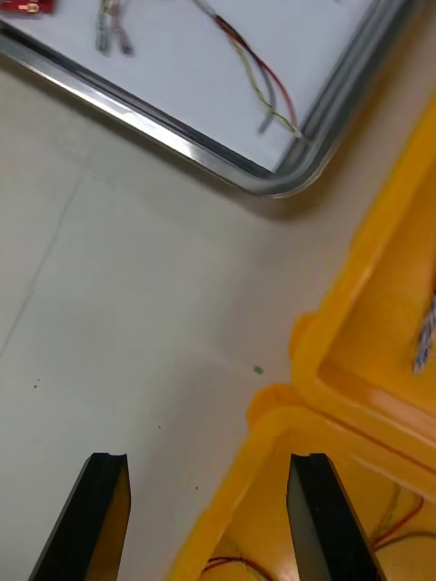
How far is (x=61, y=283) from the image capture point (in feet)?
0.930

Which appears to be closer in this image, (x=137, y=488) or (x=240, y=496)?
(x=240, y=496)

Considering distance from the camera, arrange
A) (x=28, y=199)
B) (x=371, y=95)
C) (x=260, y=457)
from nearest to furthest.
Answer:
(x=260, y=457), (x=371, y=95), (x=28, y=199)

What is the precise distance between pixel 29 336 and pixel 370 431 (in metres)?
0.257

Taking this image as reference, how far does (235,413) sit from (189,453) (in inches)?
1.97

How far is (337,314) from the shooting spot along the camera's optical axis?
0.676 feet

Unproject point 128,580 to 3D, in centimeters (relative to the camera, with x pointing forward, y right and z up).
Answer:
(29.8, -6.9, -24.4)

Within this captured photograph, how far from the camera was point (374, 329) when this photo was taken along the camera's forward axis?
26.8 centimetres

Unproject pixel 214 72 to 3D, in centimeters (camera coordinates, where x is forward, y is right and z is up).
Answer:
(26.7, 0.3, 16.4)

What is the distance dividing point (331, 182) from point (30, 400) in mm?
295

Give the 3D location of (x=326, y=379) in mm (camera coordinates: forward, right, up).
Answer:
(222, 72, -56)

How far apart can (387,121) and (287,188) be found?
0.089m

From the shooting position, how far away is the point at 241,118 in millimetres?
268

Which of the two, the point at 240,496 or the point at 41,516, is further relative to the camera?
the point at 41,516

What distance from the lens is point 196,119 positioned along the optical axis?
0.270 meters

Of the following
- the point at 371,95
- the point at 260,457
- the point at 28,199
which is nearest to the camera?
the point at 260,457

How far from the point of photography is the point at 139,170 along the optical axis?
0.276m

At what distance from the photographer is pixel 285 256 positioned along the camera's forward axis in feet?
0.893

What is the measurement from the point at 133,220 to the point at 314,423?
19.0cm

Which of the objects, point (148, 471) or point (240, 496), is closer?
point (240, 496)

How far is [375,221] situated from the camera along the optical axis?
0.202m

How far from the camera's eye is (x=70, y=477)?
295 millimetres

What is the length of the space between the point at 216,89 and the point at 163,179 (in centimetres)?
7.8
